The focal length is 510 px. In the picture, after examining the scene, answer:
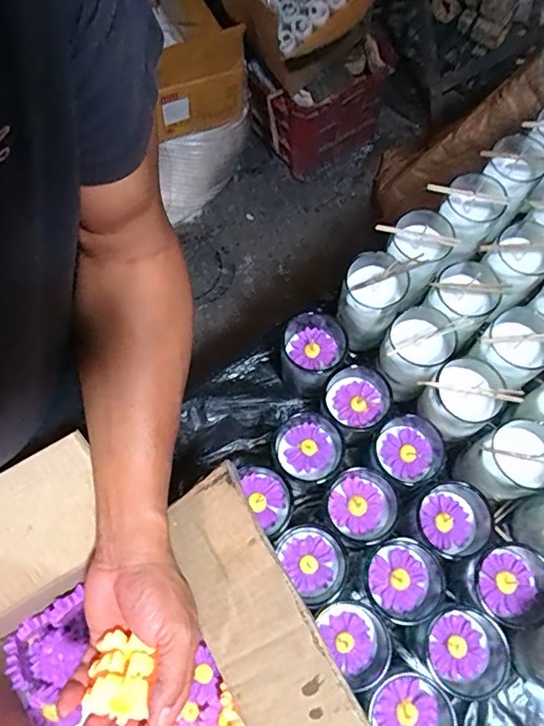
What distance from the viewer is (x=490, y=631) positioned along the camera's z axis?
484 millimetres

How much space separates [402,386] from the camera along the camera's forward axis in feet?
1.816

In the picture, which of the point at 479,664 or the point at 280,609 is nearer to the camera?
the point at 280,609

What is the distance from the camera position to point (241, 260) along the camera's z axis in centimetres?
151.0

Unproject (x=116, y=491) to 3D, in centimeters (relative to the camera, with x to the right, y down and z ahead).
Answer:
(-11.9, 9.8, 38.8)

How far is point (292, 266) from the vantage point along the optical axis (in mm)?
1506

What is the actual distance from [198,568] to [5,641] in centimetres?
23.4

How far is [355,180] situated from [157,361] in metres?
1.365

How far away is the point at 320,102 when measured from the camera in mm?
1321

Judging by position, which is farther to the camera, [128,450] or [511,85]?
[511,85]

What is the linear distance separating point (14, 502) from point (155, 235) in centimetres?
24.9

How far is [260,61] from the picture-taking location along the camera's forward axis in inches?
51.41

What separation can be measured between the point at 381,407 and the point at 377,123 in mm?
1293

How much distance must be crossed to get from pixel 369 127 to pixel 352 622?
1.465m

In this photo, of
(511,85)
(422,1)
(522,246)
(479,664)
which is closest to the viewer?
(479,664)

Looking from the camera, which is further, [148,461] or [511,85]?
[511,85]

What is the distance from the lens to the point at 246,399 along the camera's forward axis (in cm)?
60.9

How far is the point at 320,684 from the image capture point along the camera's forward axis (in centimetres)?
34.7

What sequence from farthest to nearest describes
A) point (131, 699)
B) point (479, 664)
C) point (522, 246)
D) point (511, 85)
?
point (511, 85)
point (522, 246)
point (479, 664)
point (131, 699)

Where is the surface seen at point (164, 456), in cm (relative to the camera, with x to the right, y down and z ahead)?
(-8.5, 7.4, 40.1)

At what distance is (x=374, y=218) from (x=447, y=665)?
1250mm

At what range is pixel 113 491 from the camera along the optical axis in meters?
0.390

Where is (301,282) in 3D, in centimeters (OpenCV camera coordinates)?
(8.9, -24.3, 152.6)
